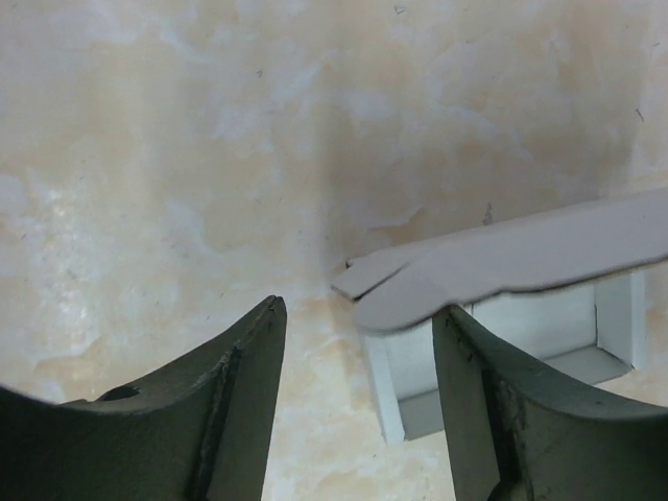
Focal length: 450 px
point (517, 428) depth value: 0.069 meters.
direct distance point (517, 428)–point (245, 474): 0.062 meters.
measured depth of point (209, 102): 0.182 meters.
distance between point (278, 269) and point (482, 398): 0.125 meters.
3D dist point (209, 102) to point (236, 438): 0.135 meters.
depth of point (278, 269): 0.199 meters.
point (273, 281) rearward offset from point (482, 398): 0.112 meters.
sensor-to-point (245, 474) distance: 0.102 meters.
